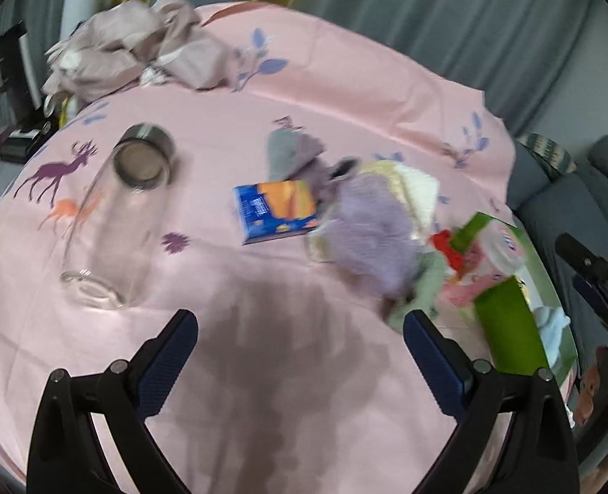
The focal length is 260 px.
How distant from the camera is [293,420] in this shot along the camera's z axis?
15.4 centimetres

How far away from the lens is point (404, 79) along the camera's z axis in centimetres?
48.5

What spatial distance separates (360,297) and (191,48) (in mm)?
504

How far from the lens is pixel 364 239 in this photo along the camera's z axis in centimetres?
20.2

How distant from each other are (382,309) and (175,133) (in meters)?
0.335

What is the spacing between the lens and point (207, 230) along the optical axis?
0.226 meters

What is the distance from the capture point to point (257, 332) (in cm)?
18.7

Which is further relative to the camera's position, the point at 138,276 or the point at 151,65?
the point at 151,65

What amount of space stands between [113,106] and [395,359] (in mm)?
517

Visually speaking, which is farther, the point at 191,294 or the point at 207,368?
the point at 191,294

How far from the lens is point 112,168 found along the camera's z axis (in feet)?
0.646

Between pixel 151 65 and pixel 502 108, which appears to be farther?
pixel 502 108

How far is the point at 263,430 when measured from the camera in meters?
0.143

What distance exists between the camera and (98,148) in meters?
0.227

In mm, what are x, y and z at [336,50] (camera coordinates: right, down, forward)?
(71, -430, 439)

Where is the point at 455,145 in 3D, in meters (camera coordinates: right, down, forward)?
(0.405, -0.269, 0.559)

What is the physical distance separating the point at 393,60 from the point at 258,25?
32.6 centimetres
